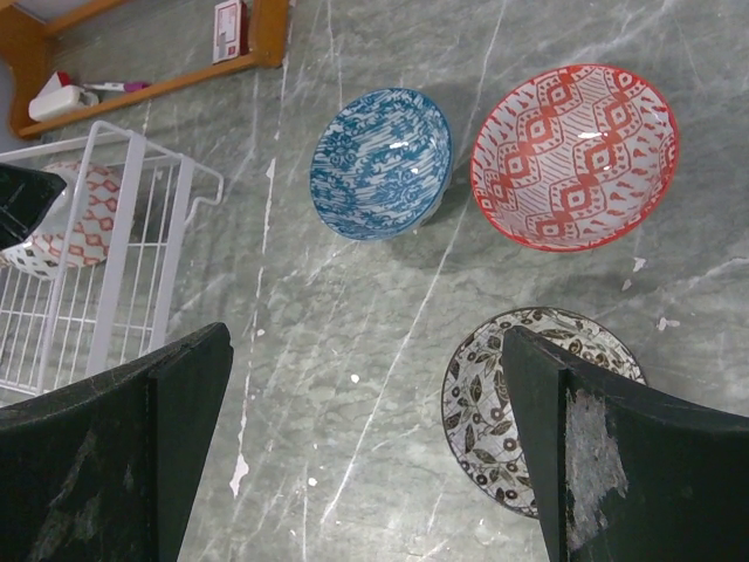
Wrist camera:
Input: To end up at the blue-patterned bowl at (380, 170), should the red-lattice bowl at (576, 152) be nudged left or right?
Output: left
Input: Would the fingertips undershoot the level of the blue-patterned bowl at (380, 170) were the gripper moved 200mm forward along its axis?
Output: yes
